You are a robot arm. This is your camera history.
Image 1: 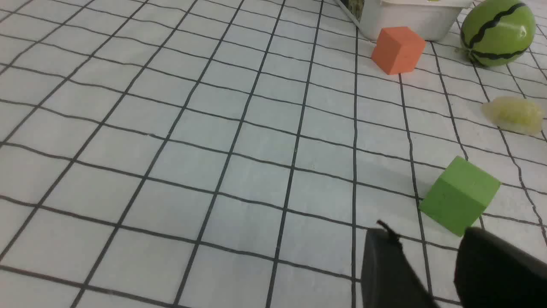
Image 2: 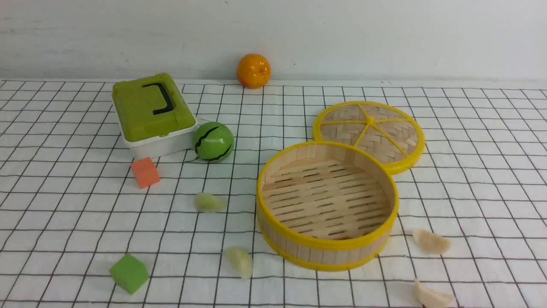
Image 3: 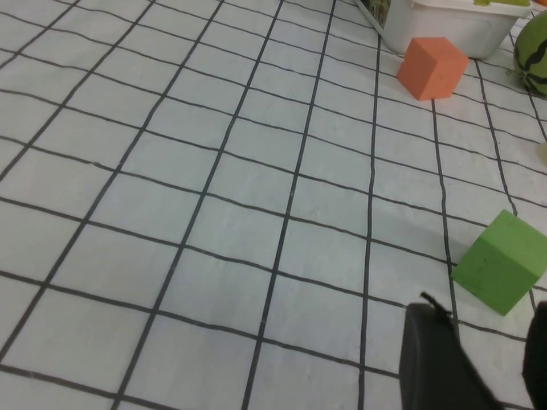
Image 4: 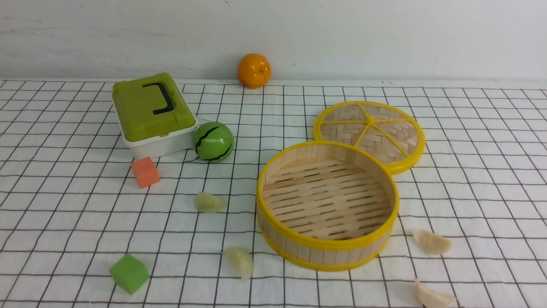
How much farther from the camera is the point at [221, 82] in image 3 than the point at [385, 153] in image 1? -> 49 millimeters
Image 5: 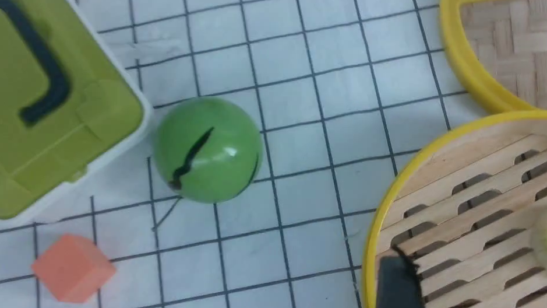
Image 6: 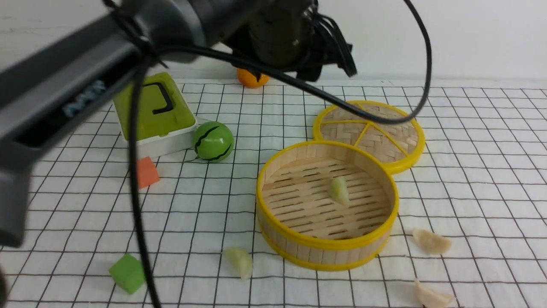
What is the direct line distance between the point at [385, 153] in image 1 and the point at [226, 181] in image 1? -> 139 millimeters
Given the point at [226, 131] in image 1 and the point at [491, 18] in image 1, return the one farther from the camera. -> The point at [491, 18] in image 1
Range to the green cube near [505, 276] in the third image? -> 258 millimeters
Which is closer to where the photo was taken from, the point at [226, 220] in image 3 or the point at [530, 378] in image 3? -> The point at [530, 378] in image 3
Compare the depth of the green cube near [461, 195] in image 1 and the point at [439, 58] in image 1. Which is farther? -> The point at [439, 58] in image 1
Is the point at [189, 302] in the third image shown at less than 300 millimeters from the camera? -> Yes
